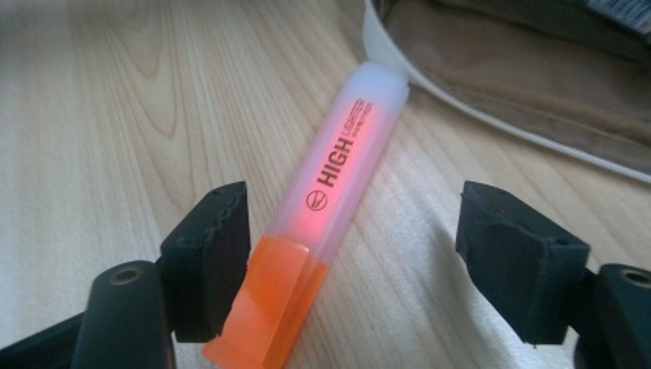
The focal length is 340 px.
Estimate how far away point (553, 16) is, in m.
0.14
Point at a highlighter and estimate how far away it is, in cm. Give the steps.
Pixel: (292, 257)
Opposite edges: (282, 204), (343, 236)
Size in the image = √((343 - 282)² + (236 - 204)²) = 69 px
Real size ≈ 2.3 cm
Distance from the camera = focal length × real size / size in the image = 340 × 2.3 / 69 = 11.3 cm
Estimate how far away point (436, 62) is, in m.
0.14
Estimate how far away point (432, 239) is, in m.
0.12
